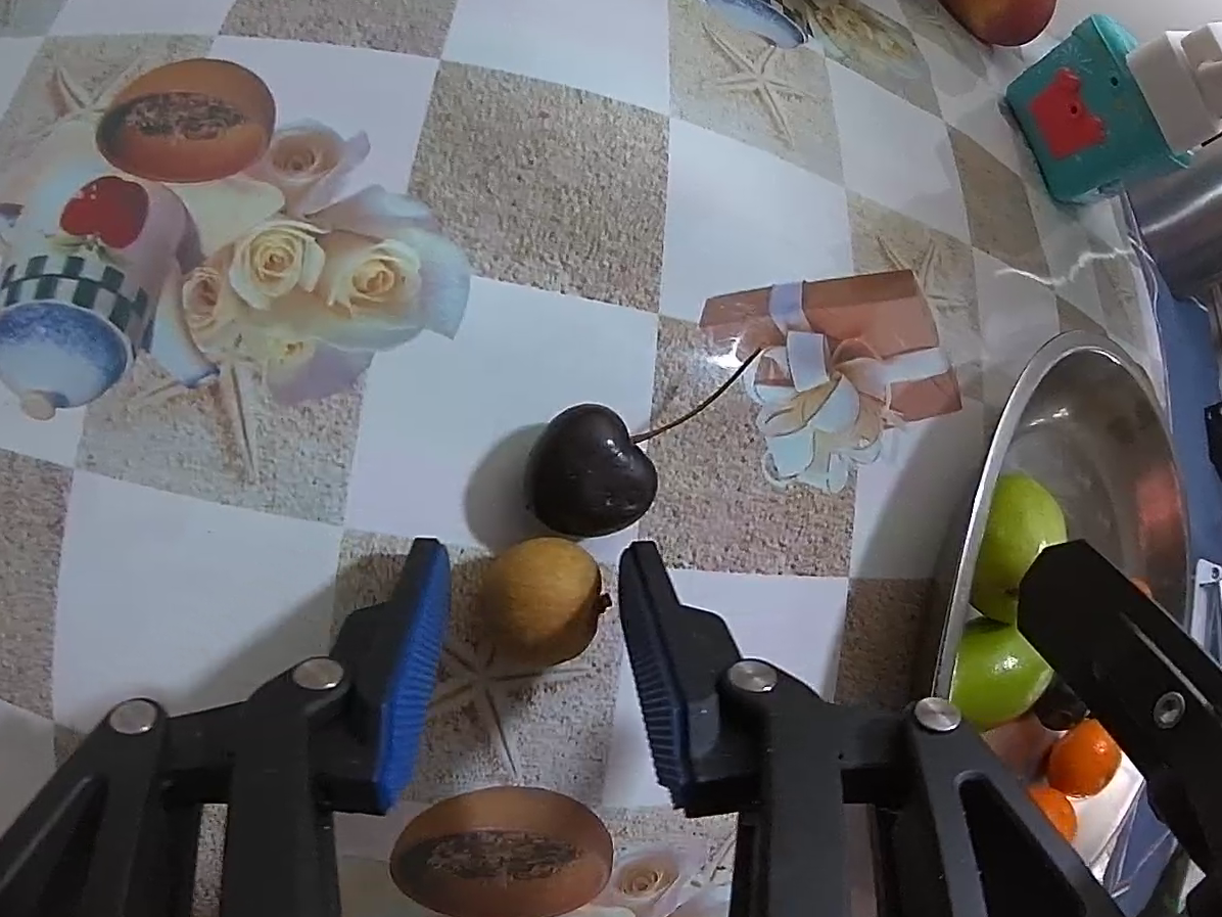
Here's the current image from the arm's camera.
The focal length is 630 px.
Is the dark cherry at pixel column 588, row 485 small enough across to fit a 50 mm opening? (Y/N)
Y

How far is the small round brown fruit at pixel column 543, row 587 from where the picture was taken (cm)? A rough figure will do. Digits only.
11

